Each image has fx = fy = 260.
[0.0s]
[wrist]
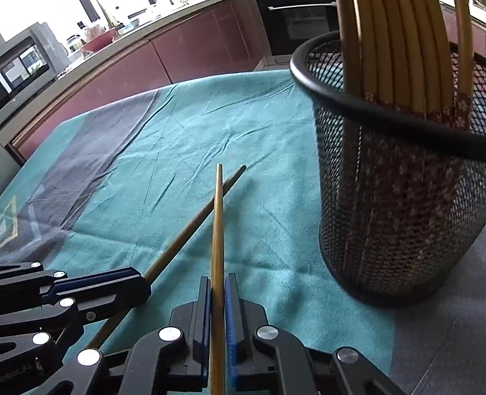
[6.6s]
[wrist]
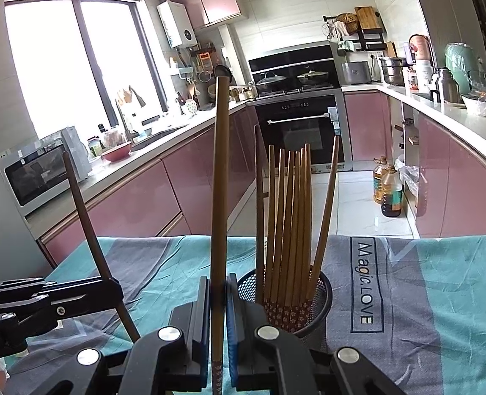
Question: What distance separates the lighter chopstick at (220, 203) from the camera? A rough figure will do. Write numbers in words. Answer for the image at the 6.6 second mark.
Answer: Eleven centimetres

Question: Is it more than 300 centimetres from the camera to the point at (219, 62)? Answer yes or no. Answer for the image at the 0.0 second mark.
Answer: No

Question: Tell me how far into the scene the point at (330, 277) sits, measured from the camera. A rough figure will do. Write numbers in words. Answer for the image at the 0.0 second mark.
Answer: Eleven centimetres

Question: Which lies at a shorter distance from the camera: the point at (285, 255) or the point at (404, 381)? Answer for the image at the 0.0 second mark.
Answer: The point at (404, 381)

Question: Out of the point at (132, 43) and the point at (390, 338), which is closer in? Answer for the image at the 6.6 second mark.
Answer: The point at (390, 338)

